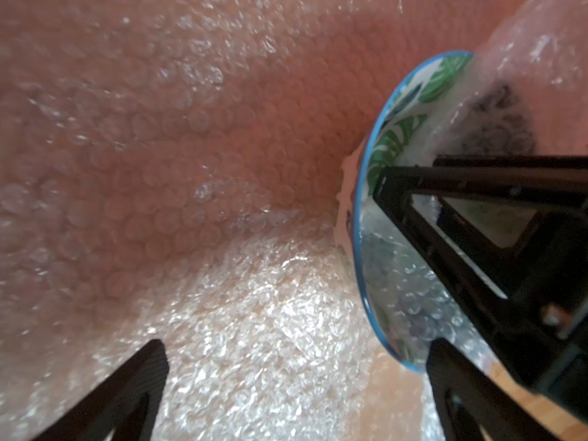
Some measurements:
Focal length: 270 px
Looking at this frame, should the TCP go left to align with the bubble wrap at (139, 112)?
Yep.

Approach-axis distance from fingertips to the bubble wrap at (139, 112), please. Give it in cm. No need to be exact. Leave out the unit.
5

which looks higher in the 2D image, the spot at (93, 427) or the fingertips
The fingertips.

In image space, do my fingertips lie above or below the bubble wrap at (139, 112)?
Below.

